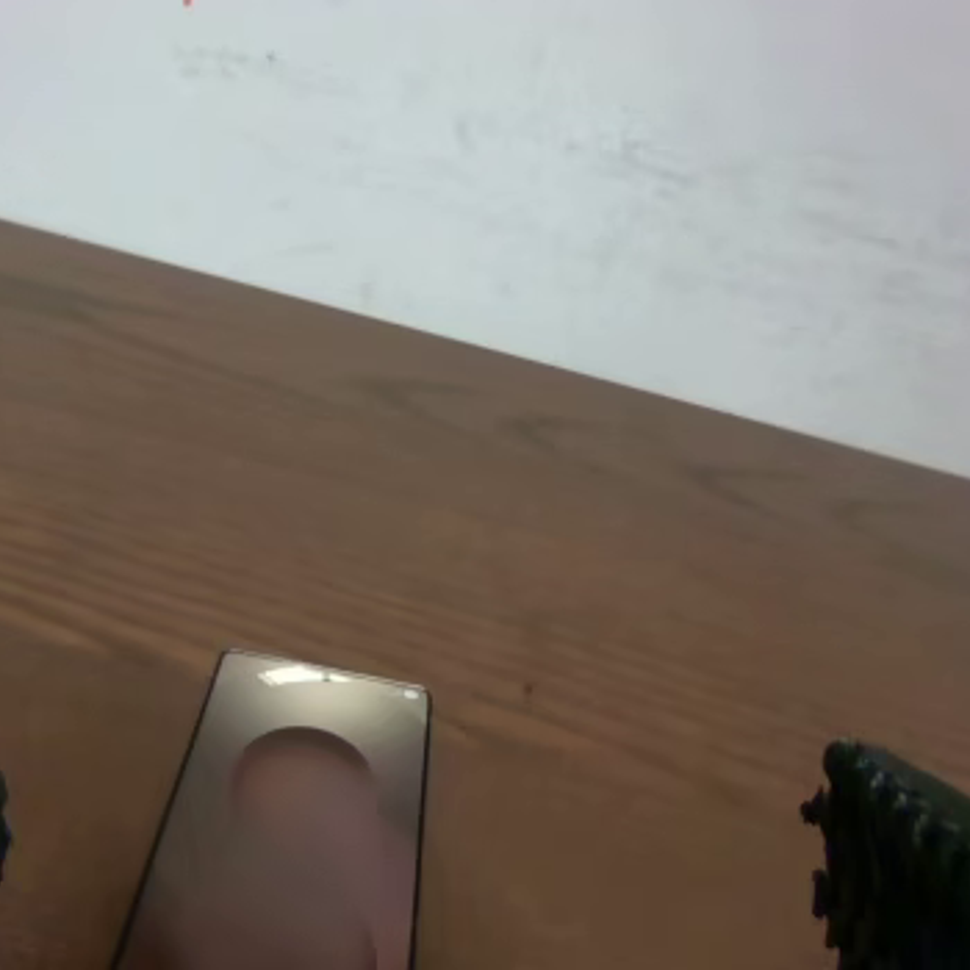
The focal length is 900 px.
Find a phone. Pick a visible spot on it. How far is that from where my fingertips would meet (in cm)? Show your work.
Where the fingertips would meet: pixel (419, 790), depth ≈ 9.5 cm
Phone: pixel (284, 874), depth ≈ 26.4 cm
Forward = object depth - fingertip depth = 26.4 - 9.5 = 16.9 cm
Right of the fingertips ≈ -4.2 cm
Down from the fingertips ≈ 8.5 cm
Total distance = √(forward² + right² + down²) = √(16.9² + (-4.2)² + 8.5²) = 19.4 cm
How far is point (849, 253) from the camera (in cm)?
57.5
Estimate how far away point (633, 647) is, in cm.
39.1
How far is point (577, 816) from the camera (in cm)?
30.8
